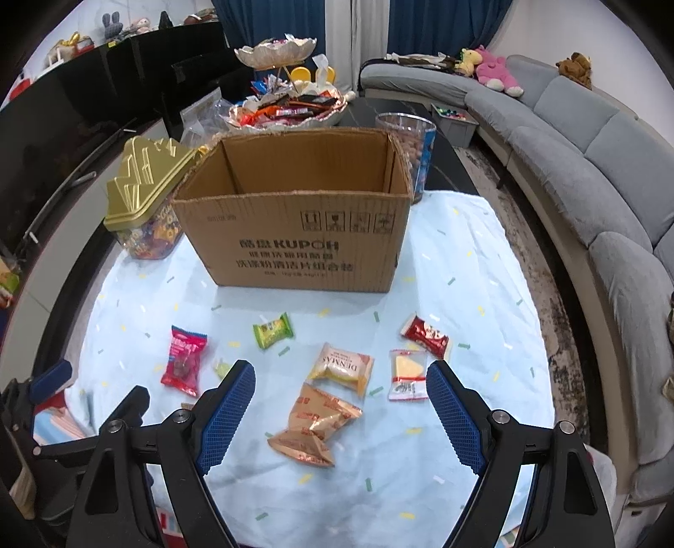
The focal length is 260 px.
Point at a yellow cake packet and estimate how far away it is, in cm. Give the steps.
Location: (343, 367)
Endpoints: (317, 359), (369, 378)
Apparent span = √((369 - 317)² + (378 - 359)²) = 55 px
Real span ≈ 5.6 cm
Distance from the camera = focal length × real span / apparent span = 260 × 5.6 / 55 = 26.5 cm
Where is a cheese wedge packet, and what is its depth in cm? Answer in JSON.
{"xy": [406, 373], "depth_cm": 25.8}
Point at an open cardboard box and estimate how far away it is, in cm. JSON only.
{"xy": [295, 235], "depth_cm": 24.0}
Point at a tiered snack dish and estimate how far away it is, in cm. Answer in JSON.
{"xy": [285, 110], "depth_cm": 42.5}
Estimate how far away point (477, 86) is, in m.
1.26
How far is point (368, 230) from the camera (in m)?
0.23
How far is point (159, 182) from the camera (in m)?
0.32
